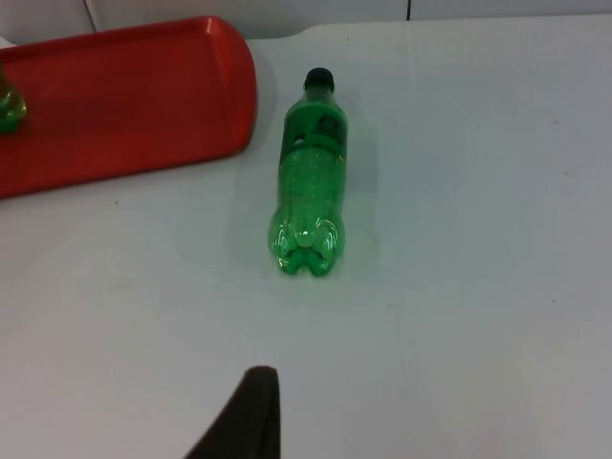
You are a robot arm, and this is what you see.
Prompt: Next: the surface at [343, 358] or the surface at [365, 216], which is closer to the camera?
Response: The surface at [343, 358] is in front.

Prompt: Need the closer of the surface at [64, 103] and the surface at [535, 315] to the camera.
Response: Should be the surface at [535, 315].

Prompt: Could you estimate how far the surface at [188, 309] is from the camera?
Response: Around 0.471 meters.

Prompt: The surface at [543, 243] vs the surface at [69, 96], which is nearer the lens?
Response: Looks like the surface at [543, 243].

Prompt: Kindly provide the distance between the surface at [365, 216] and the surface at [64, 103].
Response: Roughly 0.371 meters in a straight line.

